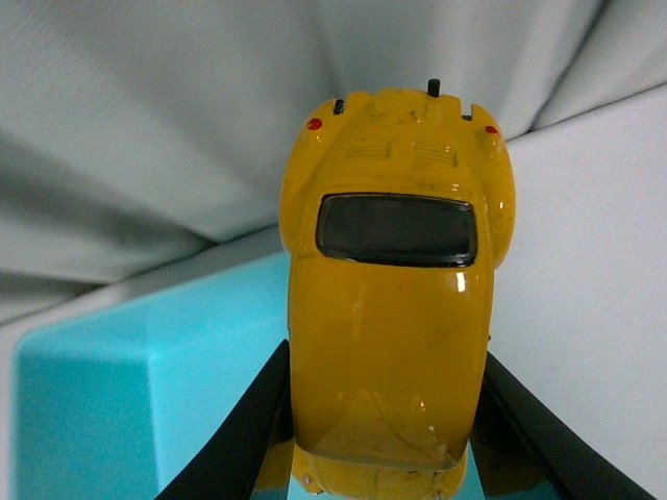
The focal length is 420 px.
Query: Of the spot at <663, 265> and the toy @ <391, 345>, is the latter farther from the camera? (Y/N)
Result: N
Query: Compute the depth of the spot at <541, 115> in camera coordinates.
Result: about 27.2 centimetres
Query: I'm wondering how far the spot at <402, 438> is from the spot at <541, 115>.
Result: about 26.6 centimetres
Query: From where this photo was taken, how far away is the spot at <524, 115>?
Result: about 26.3 centimetres
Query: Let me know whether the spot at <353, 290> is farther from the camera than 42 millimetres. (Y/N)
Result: Y
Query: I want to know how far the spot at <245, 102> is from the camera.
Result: about 17.6 centimetres
